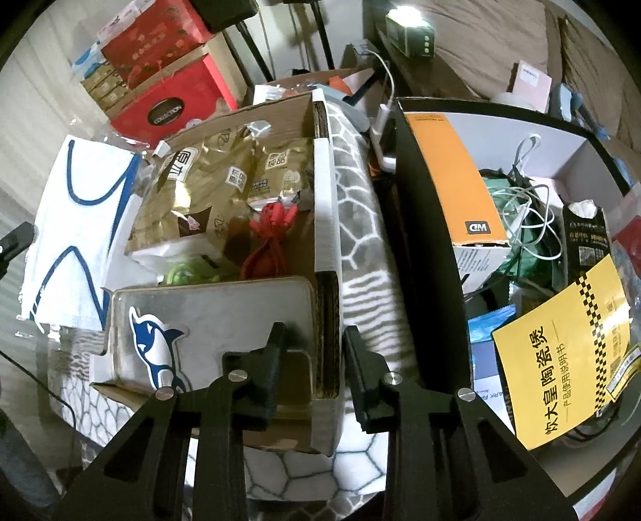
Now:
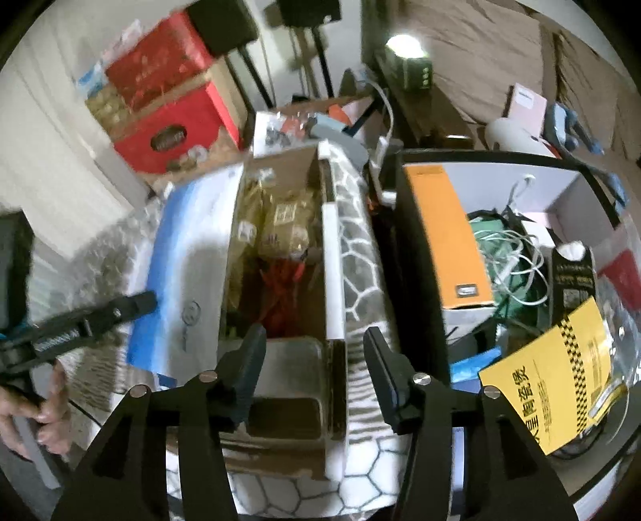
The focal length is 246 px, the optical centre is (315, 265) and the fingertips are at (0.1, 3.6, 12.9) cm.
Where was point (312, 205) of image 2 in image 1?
[306, 150]
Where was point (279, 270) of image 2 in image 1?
[268, 214]
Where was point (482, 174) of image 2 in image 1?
[487, 128]
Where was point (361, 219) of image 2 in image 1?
[360, 169]
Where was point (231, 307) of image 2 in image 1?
[215, 252]
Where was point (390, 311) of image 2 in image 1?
[392, 263]
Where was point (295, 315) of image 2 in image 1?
[285, 260]
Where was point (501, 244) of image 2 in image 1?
[510, 199]
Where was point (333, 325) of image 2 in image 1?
[323, 256]
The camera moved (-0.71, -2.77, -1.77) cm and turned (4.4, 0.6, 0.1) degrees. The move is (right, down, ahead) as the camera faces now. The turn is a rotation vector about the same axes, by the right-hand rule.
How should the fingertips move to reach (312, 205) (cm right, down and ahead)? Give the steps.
Match in image 1: (306, 150)
Lens distortion: too large to triangulate
Estimated depth ≈ 21.2 cm
Right of the camera = (x - centre x) * depth / focal length = (312 - 315) * 21.2 / 246 = -0.3 cm
Down from the camera = (y - centre y) * depth / focal length = (205 - 265) * 21.2 / 246 = -5.2 cm
Offset = (right, down, depth) - fingertips = (-0.3, -5.2, 21.2) - (0.1, 3.6, 12.9) = (-0.4, -8.8, 8.3) cm
Is that point where the fingertips would close? no
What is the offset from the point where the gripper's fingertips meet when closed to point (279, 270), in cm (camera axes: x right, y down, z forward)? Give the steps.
Match in image 1: (268, 214)
Lens distortion: small
With the camera's turn undone = (268, 214) rotated by (-4.4, -0.6, -0.1) degrees = (266, 233)
Disparity in y = 233 - 270 = -37 px
Pixels from centre = 233 - 265 = -32 px
Depth = (focal length * move down - pixels from centre * move ahead) / disparity = (246 * (-2.77) - (-32) * (-1.77)) / (-37) = (-681.42 - 56.64) / (-37) = -738.06 / (-37) = 19.9 cm
Right of the camera = (x - centre x) * depth / focal length = (279 - 315) * 19.9 / 246 = -2.9 cm
Down from the camera = (y - centre y) * depth / focal length = (270 - 265) * 19.9 / 246 = 0.4 cm
Offset = (right, down, depth) - fingertips = (-2.9, 0.4, 19.9) - (0.1, 3.6, 12.9) = (-3.0, -3.2, 7.0) cm
Is that point where the fingertips would close? no
